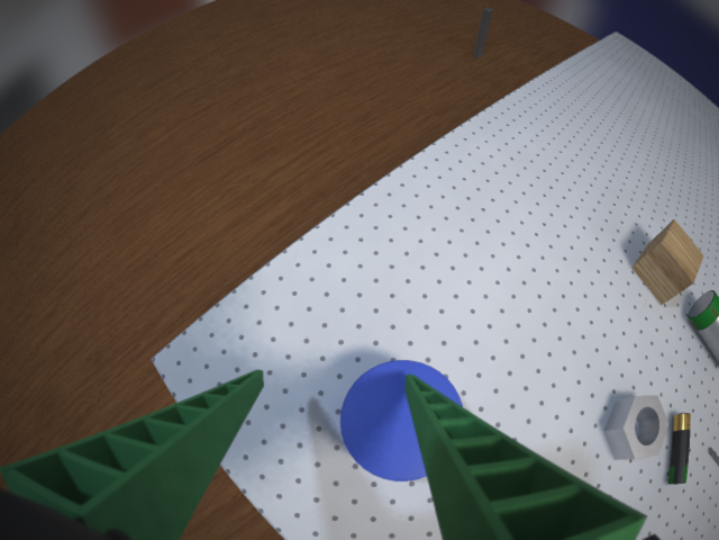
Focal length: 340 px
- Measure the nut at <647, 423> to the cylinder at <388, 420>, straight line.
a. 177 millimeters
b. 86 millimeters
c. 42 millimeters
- a
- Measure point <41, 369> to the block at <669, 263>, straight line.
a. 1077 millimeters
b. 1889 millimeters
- b
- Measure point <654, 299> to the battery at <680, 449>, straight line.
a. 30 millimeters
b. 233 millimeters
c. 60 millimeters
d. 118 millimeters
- d
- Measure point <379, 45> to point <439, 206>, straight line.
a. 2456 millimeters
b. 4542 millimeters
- a
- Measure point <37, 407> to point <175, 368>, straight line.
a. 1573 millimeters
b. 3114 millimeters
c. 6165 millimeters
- a
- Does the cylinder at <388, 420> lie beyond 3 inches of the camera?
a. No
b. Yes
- b
